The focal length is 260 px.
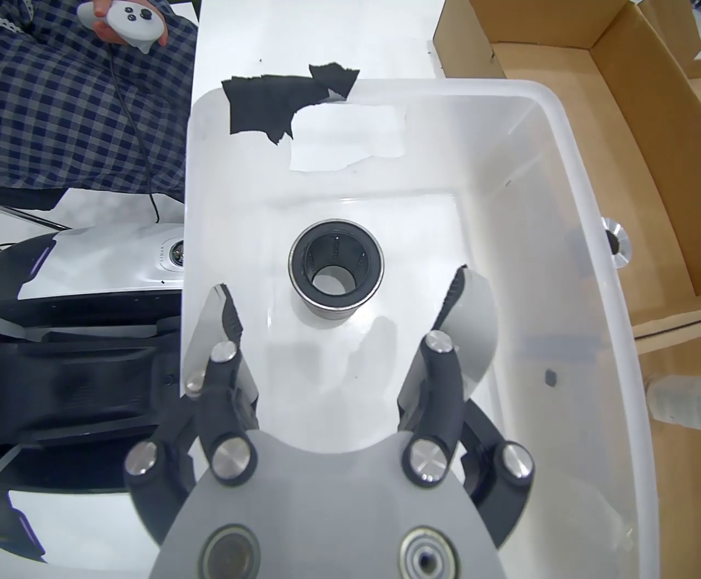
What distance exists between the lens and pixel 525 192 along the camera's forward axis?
0.162 meters

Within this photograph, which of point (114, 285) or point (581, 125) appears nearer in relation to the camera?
point (581, 125)

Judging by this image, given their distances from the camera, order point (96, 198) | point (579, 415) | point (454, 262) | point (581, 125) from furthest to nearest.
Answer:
point (96, 198)
point (581, 125)
point (454, 262)
point (579, 415)

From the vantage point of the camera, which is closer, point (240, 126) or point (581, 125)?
point (240, 126)

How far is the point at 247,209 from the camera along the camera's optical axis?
20.8 cm

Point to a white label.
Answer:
(346, 138)

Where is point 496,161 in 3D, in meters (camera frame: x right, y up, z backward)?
(0.110, 0.083, -0.180)

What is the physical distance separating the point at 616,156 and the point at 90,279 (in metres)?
0.734

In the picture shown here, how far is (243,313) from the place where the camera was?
19.8cm

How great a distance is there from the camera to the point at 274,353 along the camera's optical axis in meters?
0.196

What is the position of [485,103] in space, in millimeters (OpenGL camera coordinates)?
(81, 97, -139)

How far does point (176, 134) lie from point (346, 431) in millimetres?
480

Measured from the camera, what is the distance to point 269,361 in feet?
0.638

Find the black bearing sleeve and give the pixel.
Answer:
(335, 266)

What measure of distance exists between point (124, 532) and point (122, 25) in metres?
0.703

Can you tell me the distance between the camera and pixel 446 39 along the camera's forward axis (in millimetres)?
248

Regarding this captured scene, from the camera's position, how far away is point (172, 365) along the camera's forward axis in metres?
0.486

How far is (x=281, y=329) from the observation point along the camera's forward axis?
0.656ft

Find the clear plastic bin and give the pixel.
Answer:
[553,119]

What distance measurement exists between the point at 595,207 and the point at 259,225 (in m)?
0.215
